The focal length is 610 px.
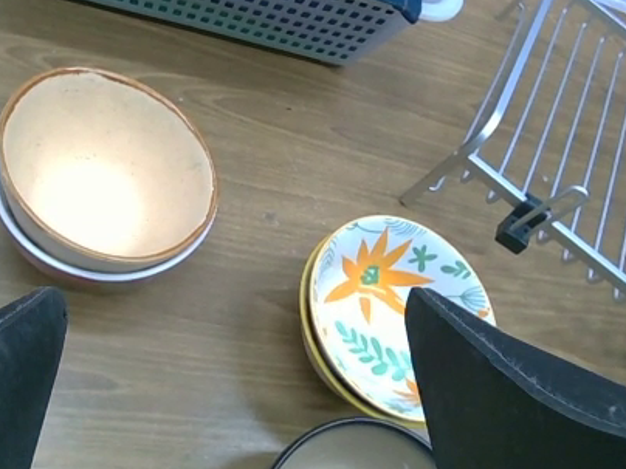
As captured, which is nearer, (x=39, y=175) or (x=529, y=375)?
(x=529, y=375)

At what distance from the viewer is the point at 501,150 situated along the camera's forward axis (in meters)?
0.548

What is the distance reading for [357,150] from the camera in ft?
1.559

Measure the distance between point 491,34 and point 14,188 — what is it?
0.516 meters

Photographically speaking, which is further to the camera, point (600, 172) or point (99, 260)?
point (600, 172)

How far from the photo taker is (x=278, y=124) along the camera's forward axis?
1.487ft

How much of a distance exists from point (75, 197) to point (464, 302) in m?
0.239

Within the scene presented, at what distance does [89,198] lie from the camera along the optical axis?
33.4 cm

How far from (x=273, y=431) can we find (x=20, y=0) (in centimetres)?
33.6

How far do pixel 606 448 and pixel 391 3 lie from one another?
0.352 m

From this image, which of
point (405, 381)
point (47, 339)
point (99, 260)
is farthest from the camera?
point (405, 381)

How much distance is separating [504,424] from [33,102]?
27.6 cm

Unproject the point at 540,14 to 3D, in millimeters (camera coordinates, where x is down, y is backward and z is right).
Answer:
(-173, -489, 177)

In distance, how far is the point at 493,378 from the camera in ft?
0.324

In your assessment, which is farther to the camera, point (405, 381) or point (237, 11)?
point (237, 11)

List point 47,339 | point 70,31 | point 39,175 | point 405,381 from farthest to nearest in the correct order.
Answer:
point 70,31
point 405,381
point 39,175
point 47,339

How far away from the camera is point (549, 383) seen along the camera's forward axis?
0.297 ft

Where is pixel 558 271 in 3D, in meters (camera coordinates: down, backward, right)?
(0.030, -0.510, 0.198)

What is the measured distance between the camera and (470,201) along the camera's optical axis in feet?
1.647

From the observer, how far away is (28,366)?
12.3cm

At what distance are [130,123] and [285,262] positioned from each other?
136 mm

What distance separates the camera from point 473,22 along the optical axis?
0.624 metres

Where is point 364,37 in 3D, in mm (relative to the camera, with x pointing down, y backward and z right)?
(-146, -454, 38)
